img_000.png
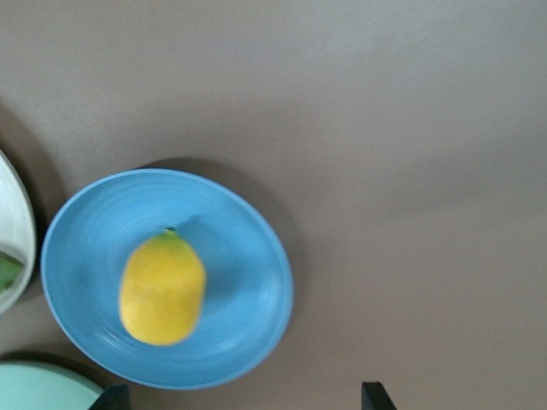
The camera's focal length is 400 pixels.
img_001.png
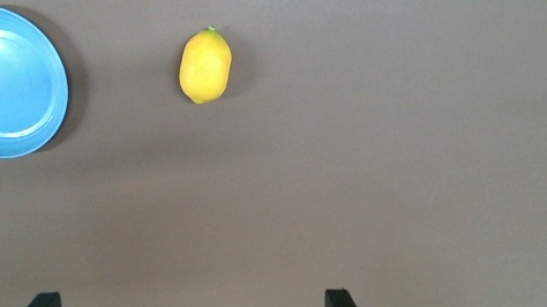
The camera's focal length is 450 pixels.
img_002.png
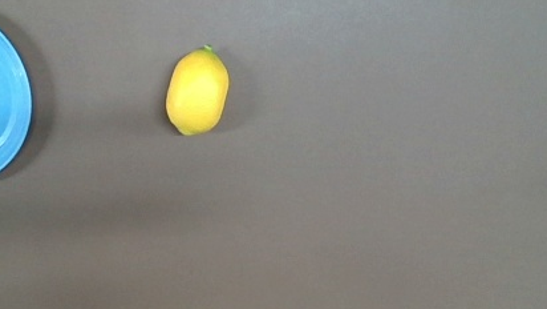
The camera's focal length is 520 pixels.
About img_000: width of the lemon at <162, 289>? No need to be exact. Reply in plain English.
Approximately 6 cm.
